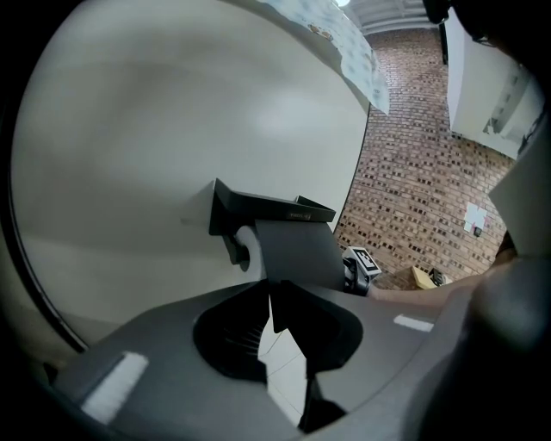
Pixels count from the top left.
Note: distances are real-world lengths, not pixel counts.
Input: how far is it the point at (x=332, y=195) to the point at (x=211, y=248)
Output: Approx. 0.34 m.
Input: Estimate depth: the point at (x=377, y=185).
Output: Approx. 1.99 m.
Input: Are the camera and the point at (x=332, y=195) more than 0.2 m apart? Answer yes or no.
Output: Yes.
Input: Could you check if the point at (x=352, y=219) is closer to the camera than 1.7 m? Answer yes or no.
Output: No.
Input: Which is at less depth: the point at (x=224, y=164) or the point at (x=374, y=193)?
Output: The point at (x=224, y=164).
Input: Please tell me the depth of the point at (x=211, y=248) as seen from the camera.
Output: Approx. 0.21 m.
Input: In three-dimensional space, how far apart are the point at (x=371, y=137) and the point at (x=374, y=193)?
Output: Approx. 1.29 m.
